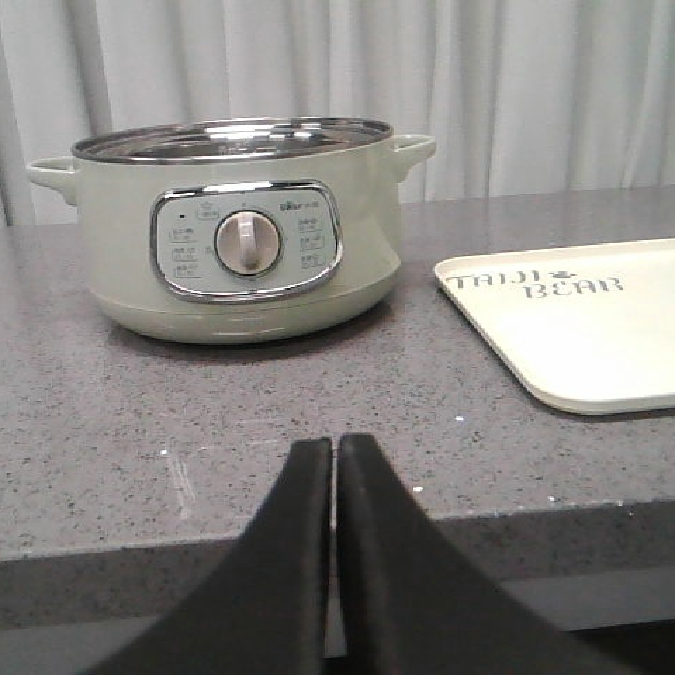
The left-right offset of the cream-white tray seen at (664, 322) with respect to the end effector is 23 centimeters to the right.
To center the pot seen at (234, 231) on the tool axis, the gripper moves 5 centimeters to the left and 4 centimeters down.
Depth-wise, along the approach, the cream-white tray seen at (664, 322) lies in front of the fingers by 33 centimeters.
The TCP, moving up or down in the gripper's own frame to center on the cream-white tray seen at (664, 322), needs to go 11 centimeters down.
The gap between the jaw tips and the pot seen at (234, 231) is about 31 centimeters.
